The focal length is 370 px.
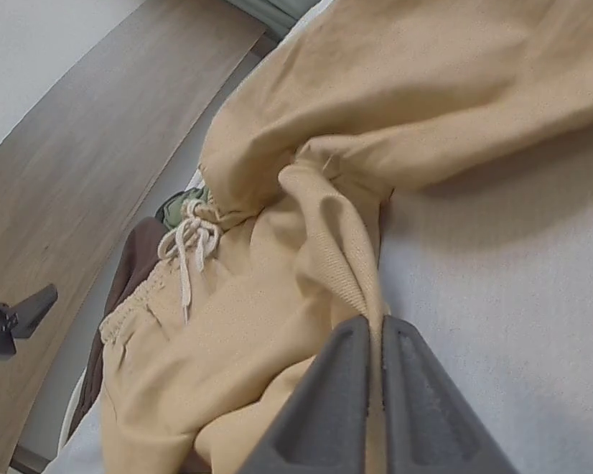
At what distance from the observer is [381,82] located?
13.9cm

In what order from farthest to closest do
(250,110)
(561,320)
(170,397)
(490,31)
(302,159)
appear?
1. (250,110)
2. (170,397)
3. (302,159)
4. (490,31)
5. (561,320)

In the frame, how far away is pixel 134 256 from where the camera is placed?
0.52m

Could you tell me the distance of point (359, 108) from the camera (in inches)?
5.72

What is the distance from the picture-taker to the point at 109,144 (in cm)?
95.1

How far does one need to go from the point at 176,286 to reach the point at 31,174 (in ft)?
2.57

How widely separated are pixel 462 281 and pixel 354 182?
6.4 cm

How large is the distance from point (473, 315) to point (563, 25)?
0.298 ft

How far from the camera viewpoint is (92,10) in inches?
40.97

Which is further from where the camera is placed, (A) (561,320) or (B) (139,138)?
(B) (139,138)

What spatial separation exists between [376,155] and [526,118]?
5.5cm

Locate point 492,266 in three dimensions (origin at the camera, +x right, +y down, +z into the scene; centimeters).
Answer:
(4.9, 0.9, 8.8)

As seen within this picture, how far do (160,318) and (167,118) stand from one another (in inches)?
33.49

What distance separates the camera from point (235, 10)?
1195 millimetres

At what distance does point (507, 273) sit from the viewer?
0.08 m

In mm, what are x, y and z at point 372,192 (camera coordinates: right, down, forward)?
(29, -17, 142)

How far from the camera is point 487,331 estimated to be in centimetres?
8.1

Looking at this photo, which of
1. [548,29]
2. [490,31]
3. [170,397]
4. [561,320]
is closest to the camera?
[561,320]

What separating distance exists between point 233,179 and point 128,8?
4.151 ft

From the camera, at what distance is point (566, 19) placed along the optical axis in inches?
3.16

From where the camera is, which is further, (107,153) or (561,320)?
(107,153)

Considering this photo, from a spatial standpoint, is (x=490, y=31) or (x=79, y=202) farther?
(x=79, y=202)

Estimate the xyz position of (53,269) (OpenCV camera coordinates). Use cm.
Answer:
(-57.3, 10.4, 84.8)
